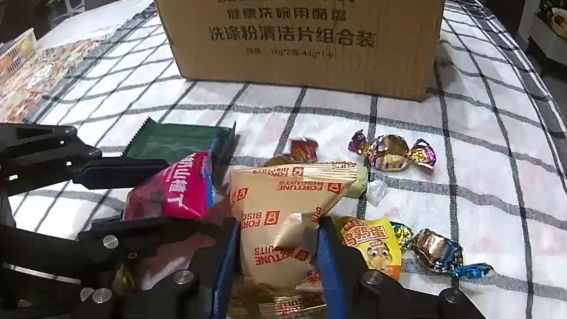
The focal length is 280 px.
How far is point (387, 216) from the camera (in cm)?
15.0
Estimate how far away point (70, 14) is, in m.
1.513
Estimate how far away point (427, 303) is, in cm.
6.6
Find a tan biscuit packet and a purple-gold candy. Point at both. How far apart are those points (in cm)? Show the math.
Tan biscuit packet: pixel (279, 204), depth: about 11.5 cm
Purple-gold candy: pixel (389, 153), depth: about 16.0 cm
Difference across the image: about 7.0 cm
Depth difference = 16.0 - 11.5 = 4.5 cm
Distance = sqrt(difference across the image^2 + depth difference^2) = sqrt(7.0^2 + 4.5^2) = 8.3 cm
